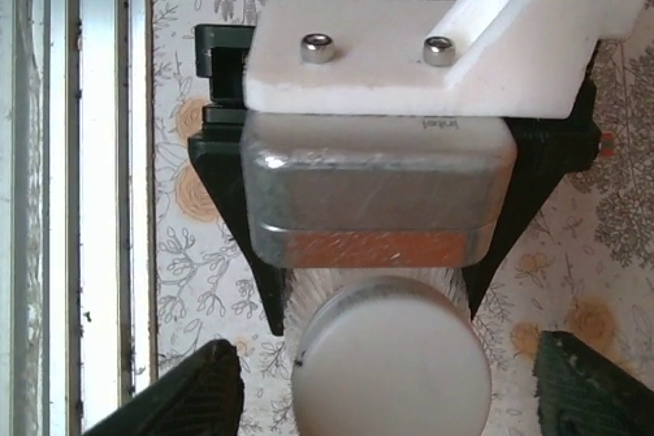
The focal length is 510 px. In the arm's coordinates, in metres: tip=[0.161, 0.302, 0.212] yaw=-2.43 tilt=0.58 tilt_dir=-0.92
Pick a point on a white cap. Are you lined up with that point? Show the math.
White cap: at (390, 387)
Spot straight below the gripper: (389, 359)
Gap right in the image ≈ 0.000 m
Gap up in the image ≈ -0.005 m
Image right, in the arm's axes = (cos(yaw), sin(yaw)) = (cos(-2.43), sin(-2.43)) = (-0.757, -0.653)
Image up, in the arm's axes = (-sin(yaw), cos(yaw)) = (0.653, -0.757)
Move = gap right * image right + gap up * image up = 0.000 * (-0.757, -0.653) + (-0.005) * (0.653, -0.757) = (-0.003, 0.004) m
New position = tip + move = (0.161, 0.302) + (-0.003, 0.004) = (0.158, 0.306) m
Length of the move = sqrt((-0.003)^2 + 0.004^2) = 0.005 m
Lined up (within 0.02 m)? 0.005 < 0.02, so yes
